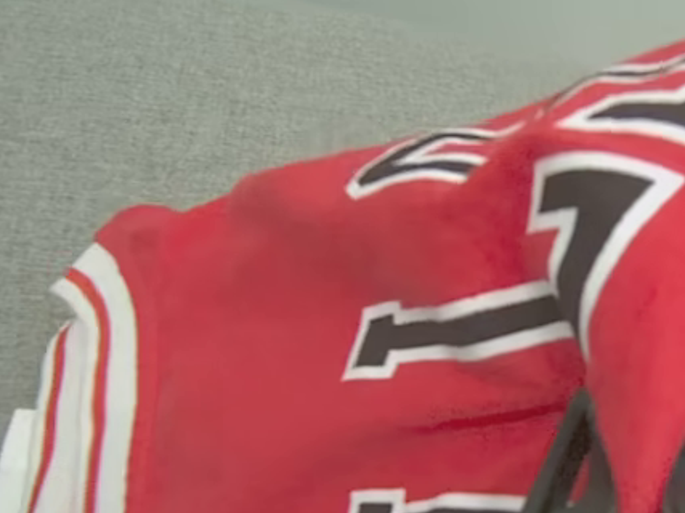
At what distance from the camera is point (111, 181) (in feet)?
1.022

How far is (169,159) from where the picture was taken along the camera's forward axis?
0.323 m

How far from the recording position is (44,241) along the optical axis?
0.293 meters

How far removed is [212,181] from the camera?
0.319 metres

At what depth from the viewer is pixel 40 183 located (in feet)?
1.010

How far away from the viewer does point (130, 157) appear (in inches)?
12.59

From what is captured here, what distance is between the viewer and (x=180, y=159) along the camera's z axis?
324 mm
